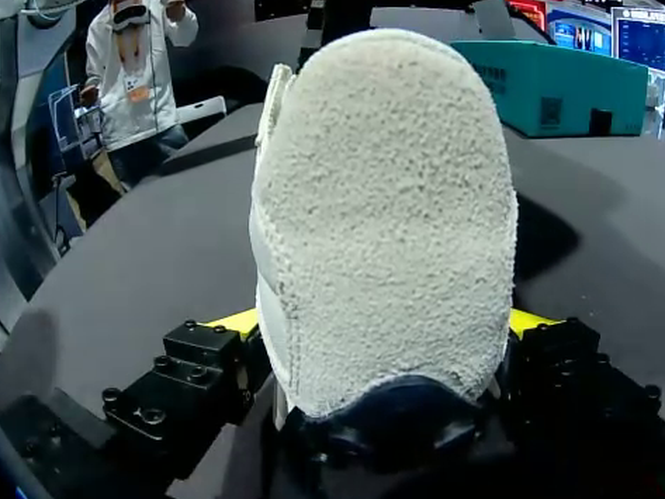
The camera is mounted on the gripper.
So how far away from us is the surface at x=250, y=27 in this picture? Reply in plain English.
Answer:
The estimated depth of the surface at x=250, y=27 from the camera is 1.97m.
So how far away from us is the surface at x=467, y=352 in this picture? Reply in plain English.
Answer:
The estimated depth of the surface at x=467, y=352 from the camera is 0.06m.
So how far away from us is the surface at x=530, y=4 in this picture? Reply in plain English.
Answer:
The estimated depth of the surface at x=530, y=4 from the camera is 3.41m.
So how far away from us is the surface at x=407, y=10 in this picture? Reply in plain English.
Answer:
The estimated depth of the surface at x=407, y=10 from the camera is 1.81m.
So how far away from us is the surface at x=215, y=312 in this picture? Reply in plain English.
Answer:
The estimated depth of the surface at x=215, y=312 from the camera is 0.17m.
